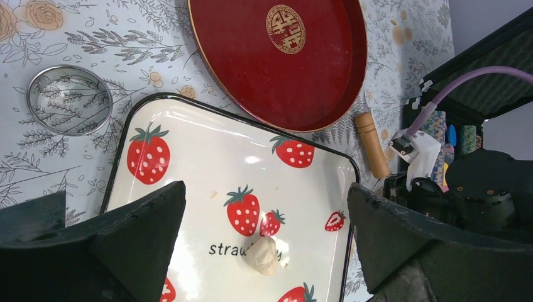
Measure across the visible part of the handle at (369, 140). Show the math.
Physical span ~ 11.4 cm
Endpoints: (361, 114), (382, 177)
Span in the image = sqrt((382 - 361)**2 + (177 - 114)**2) = 66 px
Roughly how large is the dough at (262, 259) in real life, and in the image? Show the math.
Physical span ~ 3.8 cm
Endpoints: (254, 268), (275, 247)
Span in the image = sqrt((275 - 254)**2 + (268 - 247)**2) = 30 px
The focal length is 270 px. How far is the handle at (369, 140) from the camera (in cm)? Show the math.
Distance from the camera = focal length * physical span / span in the image = 270 * 11.4 / 66 = 46.6 cm
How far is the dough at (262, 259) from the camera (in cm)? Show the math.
Distance from the camera = focal length * physical span / span in the image = 270 * 3.8 / 30 = 34.2 cm
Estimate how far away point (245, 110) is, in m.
0.33
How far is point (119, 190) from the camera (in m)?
0.27
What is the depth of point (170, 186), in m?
0.13
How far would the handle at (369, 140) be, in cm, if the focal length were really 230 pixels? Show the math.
Distance from the camera = focal length * physical span / span in the image = 230 * 11.4 / 66 = 39.7 cm
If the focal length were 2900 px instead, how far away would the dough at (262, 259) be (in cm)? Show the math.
Distance from the camera = focal length * physical span / span in the image = 2900 * 3.8 / 30 = 367.3 cm
